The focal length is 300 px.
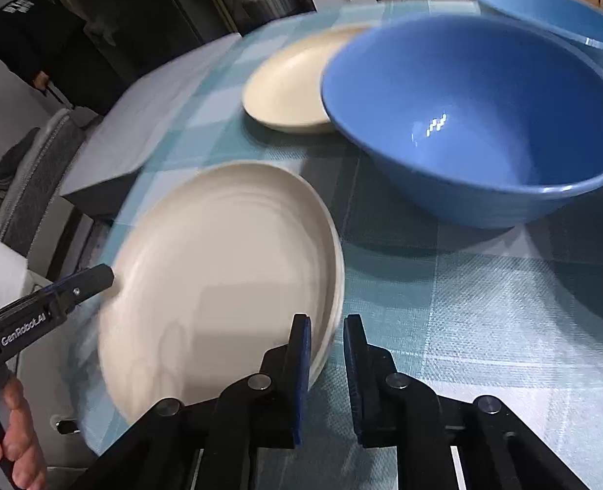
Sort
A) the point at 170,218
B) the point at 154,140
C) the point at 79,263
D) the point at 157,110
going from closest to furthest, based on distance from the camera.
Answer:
the point at 170,218 < the point at 154,140 < the point at 157,110 < the point at 79,263

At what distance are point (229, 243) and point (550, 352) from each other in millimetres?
188

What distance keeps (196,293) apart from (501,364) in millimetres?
170

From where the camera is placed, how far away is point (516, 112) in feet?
0.51

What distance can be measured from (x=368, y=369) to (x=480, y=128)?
0.18 meters

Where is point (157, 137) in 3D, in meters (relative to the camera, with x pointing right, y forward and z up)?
(-0.297, 0.539, 0.220)

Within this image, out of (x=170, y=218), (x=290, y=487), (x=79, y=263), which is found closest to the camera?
(x=290, y=487)

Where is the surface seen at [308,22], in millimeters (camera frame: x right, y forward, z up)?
(3, 379, 351)

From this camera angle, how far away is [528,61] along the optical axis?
13.5 centimetres

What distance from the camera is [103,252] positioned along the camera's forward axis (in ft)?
0.86

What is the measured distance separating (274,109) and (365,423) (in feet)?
0.81

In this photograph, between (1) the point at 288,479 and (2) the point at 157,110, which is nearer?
(1) the point at 288,479

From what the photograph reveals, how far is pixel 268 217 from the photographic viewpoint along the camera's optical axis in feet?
0.57

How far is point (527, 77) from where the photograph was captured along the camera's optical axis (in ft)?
0.46

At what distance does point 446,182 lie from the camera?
0.09 meters

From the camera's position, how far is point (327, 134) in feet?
0.73

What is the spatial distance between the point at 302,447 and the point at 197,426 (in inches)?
3.35

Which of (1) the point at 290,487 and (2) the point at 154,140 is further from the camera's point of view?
(2) the point at 154,140

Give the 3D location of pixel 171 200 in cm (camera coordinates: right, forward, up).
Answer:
(-9.0, 19.3, 3.1)

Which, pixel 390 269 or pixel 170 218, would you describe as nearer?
pixel 390 269

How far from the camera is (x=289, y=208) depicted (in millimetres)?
168

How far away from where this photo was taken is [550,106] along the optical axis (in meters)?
0.14

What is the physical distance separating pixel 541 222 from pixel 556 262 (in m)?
0.03
